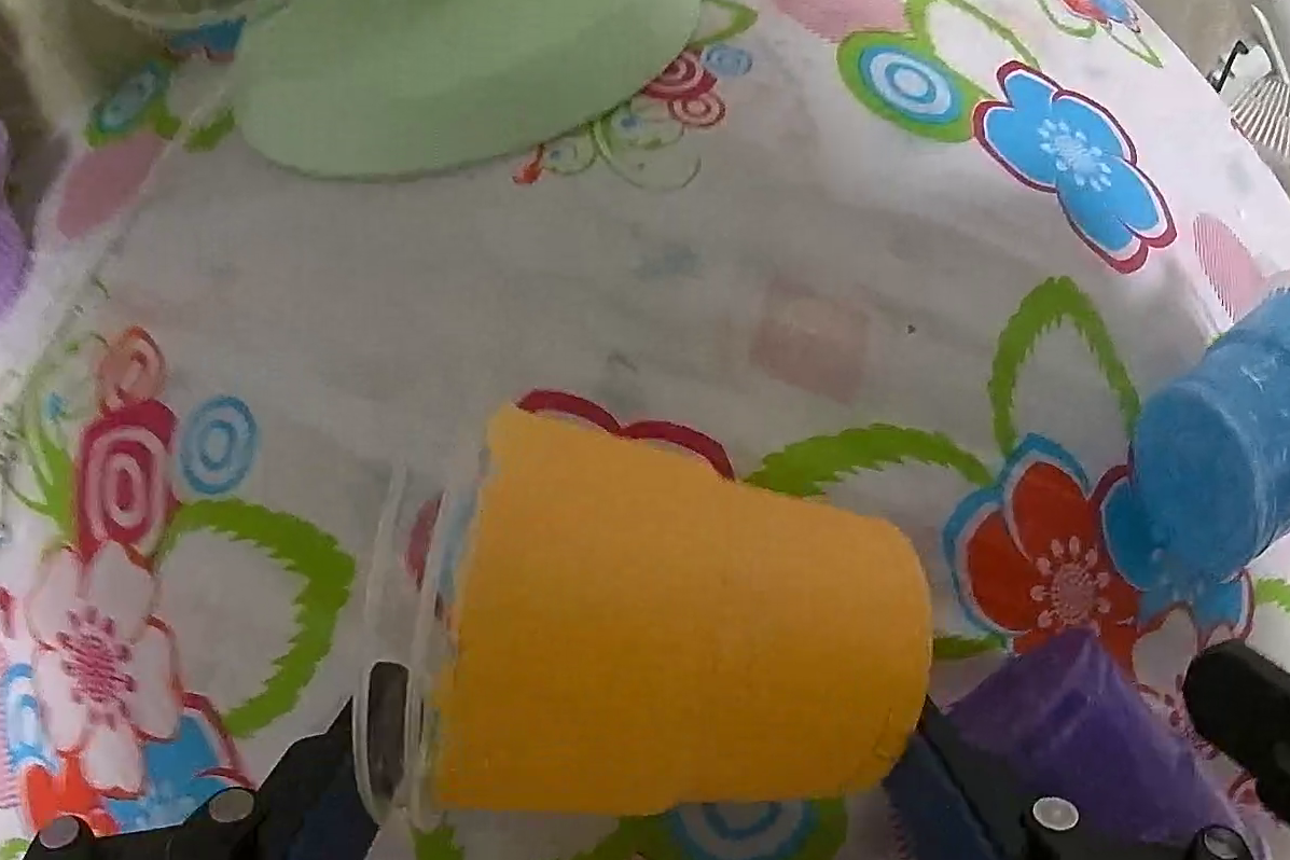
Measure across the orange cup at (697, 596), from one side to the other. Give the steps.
Actual span ≈ 5.2 cm
Edges: (655, 814), (721, 474)
Span in the image = √((721 - 655)² + (814 - 474)²) = 346 px
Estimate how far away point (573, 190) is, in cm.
16.8
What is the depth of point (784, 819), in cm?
13.5
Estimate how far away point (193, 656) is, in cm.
14.1
